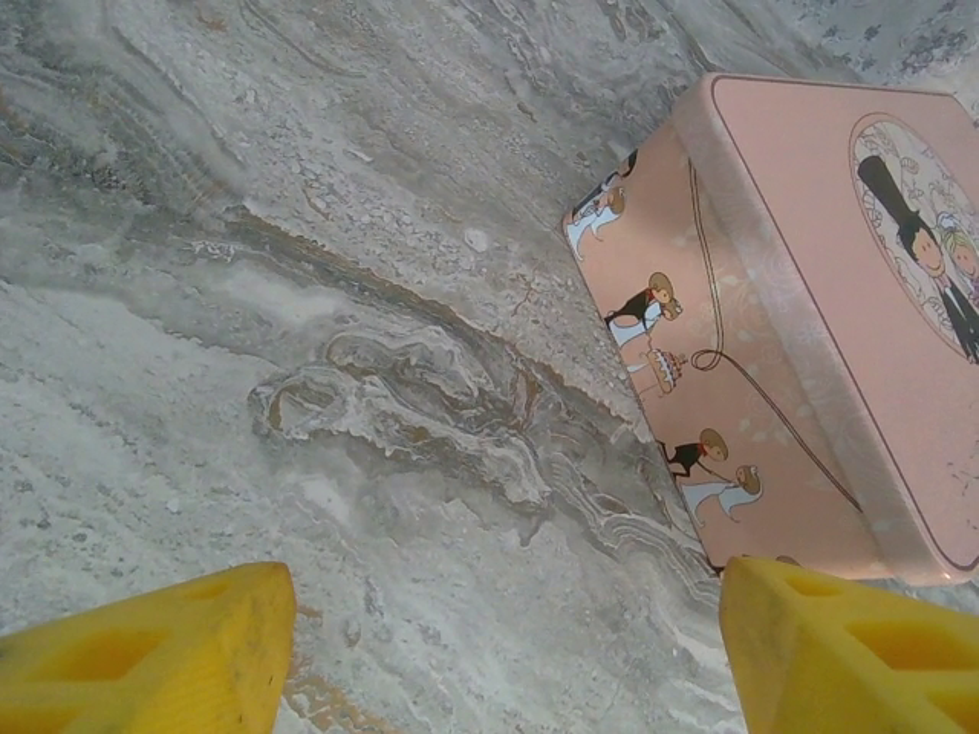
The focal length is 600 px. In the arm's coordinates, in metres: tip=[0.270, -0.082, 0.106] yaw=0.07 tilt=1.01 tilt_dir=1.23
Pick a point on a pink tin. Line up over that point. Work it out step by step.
Pink tin: pixel (796, 306)
Going straight down, the gripper lands at: (318, 612)
Offset right in the picture ~ 0.110 m
Offset up in the picture ~ 0.086 m
Picture right, in the arm's axes = (cos(yaw), sin(yaw)) = (cos(0.07), sin(0.07)) = (0.998, 0.070)
Picture up, in the arm's axes = (-sin(yaw), cos(yaw)) = (-0.070, 0.998)
Move = offset right * picture right + offset up * picture up = 0.110 * (0.998, 0.070) + 0.086 * (-0.070, 0.998) = (0.104, 0.094) m
Target = tip + move = (0.270, -0.082) + (0.104, 0.094) = (0.374, 0.012) m
Distance to move = sqrt(0.104**2 + 0.094**2) = 0.140 m
Already lined up (within 0.02 m)? 0.140 >= 0.02, so no
